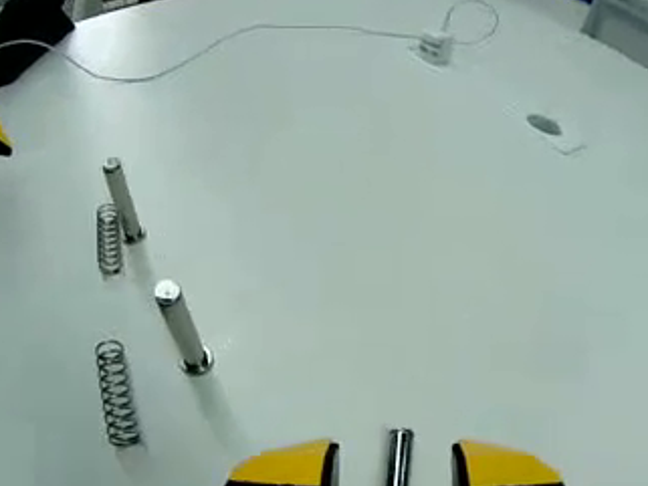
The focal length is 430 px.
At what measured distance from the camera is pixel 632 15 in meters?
0.67

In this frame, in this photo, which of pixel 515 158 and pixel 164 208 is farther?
pixel 515 158

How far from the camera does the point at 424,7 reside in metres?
0.69

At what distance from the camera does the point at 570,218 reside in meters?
0.29

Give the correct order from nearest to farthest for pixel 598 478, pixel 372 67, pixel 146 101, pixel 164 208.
pixel 598 478 → pixel 164 208 → pixel 146 101 → pixel 372 67

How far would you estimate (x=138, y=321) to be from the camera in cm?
21.6

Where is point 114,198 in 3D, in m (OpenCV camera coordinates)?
(-0.126, -0.026, 0.231)

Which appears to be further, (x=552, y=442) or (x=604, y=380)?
(x=604, y=380)

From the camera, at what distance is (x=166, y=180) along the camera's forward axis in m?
0.30

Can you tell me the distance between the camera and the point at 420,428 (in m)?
0.18

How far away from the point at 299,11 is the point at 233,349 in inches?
23.03

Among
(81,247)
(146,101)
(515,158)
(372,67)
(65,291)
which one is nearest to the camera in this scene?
(65,291)

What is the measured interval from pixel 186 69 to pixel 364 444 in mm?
424

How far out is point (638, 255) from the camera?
0.867 ft

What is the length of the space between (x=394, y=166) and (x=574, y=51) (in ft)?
1.93

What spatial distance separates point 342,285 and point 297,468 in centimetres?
15.3

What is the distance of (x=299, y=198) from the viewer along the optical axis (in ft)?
0.95

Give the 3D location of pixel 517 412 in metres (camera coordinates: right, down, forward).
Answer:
(0.093, 0.085, 0.184)

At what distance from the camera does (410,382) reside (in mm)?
197

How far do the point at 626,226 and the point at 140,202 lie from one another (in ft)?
1.24

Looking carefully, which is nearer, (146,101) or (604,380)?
(604,380)

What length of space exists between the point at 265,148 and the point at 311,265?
126mm

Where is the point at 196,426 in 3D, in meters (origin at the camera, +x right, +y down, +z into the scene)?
(-0.061, 0.083, 0.178)
